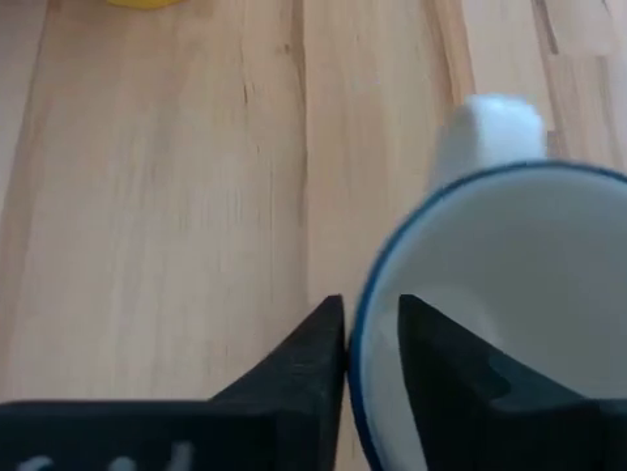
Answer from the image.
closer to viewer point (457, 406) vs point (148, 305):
Point (457, 406).
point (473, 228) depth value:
4.8in.
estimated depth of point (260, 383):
2.4in.
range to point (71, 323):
7.2in.
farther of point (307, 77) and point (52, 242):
Point (307, 77).
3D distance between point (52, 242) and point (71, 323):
1.5in.
